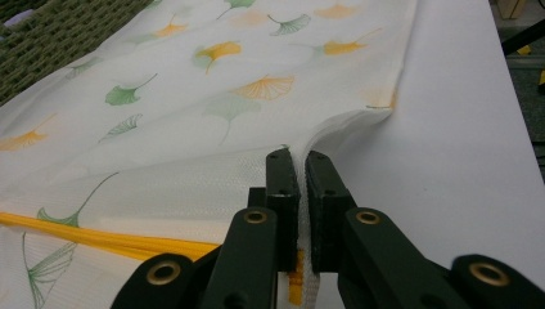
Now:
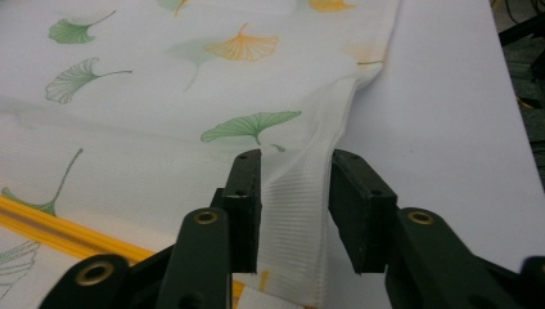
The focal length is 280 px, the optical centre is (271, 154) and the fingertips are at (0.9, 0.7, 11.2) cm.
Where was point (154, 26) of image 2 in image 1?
[189, 83]
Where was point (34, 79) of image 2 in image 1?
[91, 136]
